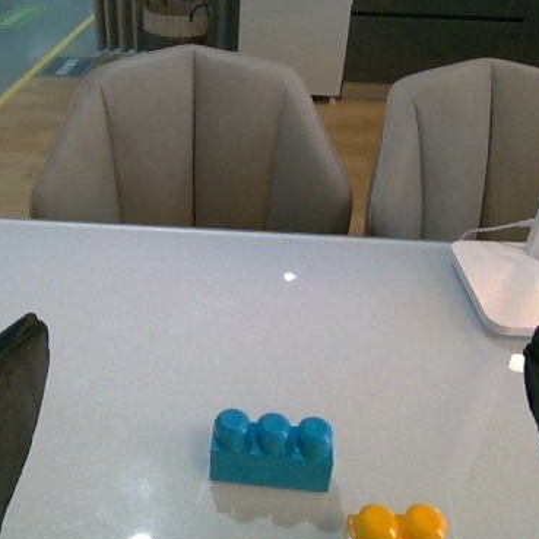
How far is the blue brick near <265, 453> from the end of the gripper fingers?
Around 0.379 metres, I'd say.

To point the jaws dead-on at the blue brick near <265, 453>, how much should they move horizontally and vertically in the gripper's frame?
The gripper should go 0.018 metres right and 0.310 metres down.

